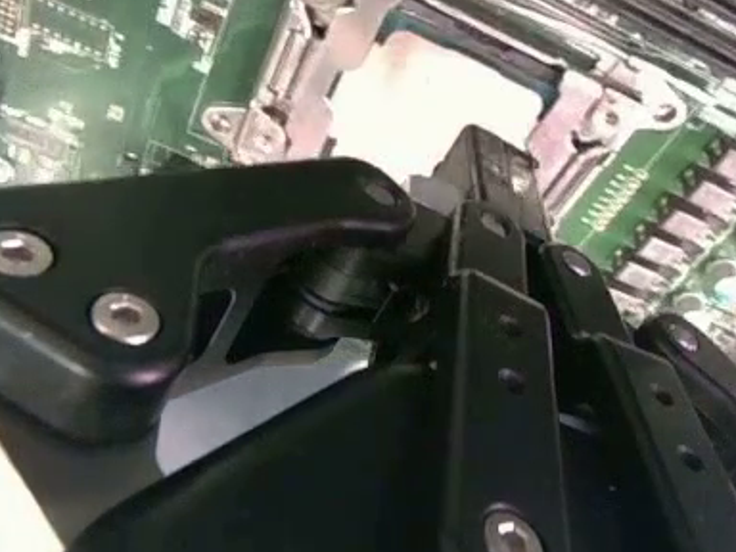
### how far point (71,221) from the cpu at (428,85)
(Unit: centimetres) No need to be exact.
11

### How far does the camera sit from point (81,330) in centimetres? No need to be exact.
7

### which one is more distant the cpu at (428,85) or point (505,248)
cpu at (428,85)

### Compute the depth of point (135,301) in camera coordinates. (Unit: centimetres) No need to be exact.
7

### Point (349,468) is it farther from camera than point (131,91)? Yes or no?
no

